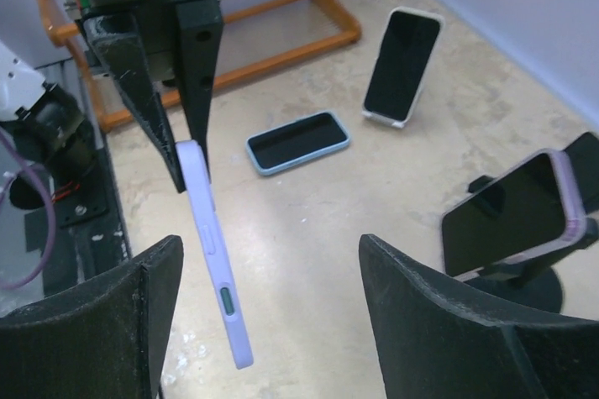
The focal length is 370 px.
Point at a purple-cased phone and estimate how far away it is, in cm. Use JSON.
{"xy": [192, 161], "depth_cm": 20.4}
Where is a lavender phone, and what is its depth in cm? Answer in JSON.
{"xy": [521, 218], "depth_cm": 28.4}
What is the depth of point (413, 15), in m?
0.473
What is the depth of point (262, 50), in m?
0.680
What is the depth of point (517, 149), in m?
0.538
